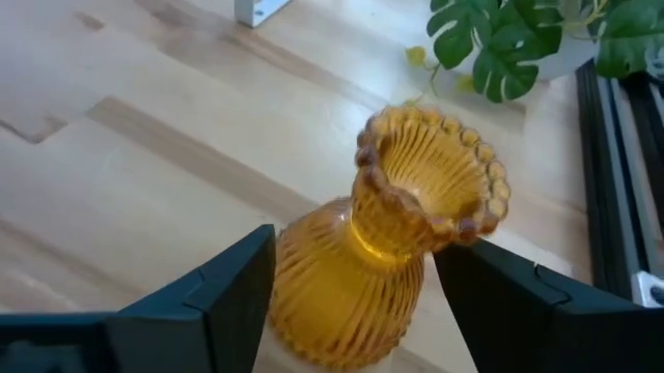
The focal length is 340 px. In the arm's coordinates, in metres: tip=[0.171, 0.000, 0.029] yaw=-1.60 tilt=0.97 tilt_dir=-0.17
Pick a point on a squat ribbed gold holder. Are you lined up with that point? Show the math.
Squat ribbed gold holder: pixel (335, 242)
Spot straight below the gripper: (334, 285)
Gap right in the image ≈ -0.011 m
Gap up in the image ≈ -0.003 m
Image right, in the arm's axes = (cos(yaw), sin(yaw)) = (cos(-1.60), sin(-1.60)) = (-0.029, -1.000)
Image up, in the arm's axes = (-sin(yaw), cos(yaw)) = (1.000, -0.029)
Move = gap right × image right + gap up × image up = -0.011 × (-0.029, -1.000) + (-0.003) × (1.000, -0.029) = (-0.003, 0.011) m
New position = tip + move = (0.171, 0.000) + (-0.003, 0.011) = (0.168, 0.011) m
Length of the move = √((-0.003)² + 0.011²) = 0.011 m
Lined up (within 0.02 m)? 0.011 < 0.02, so yes
